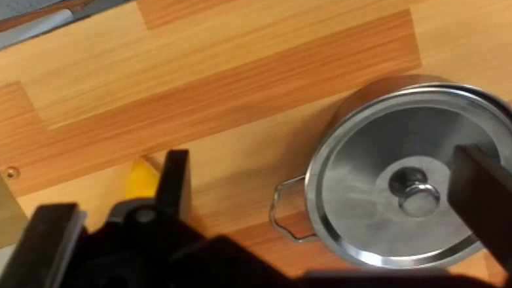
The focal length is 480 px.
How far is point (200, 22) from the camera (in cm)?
22.5
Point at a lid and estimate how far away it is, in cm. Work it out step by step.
Position in the image: (385, 220)
Edges: (351, 261), (479, 90)
Apparent size = √((479 − 351)² + (261 − 90)²) = 214 px
Actual size ≈ 9.8 cm
Depth = focal length × actual size / apparent size = 480 × 9.8 / 214 = 22.0 cm
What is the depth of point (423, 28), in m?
0.22
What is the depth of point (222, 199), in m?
0.26
